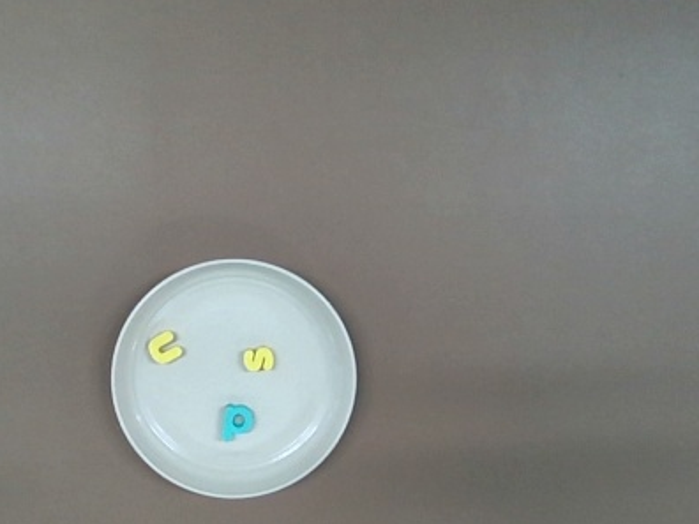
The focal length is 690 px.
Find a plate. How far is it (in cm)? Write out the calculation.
Position in the image: (233, 373)
Opposite edges: (112, 378), (355, 378)
Size in pixels = 355 − 112 = 243 px
True size ≈ 19.8 cm
Distance from the camera = focal length × true size ÷ size in pixels = 690 × 19.8 ÷ 243 = 56.2 cm
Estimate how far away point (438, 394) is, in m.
0.578
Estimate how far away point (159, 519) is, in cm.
59.4
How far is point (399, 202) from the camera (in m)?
0.554
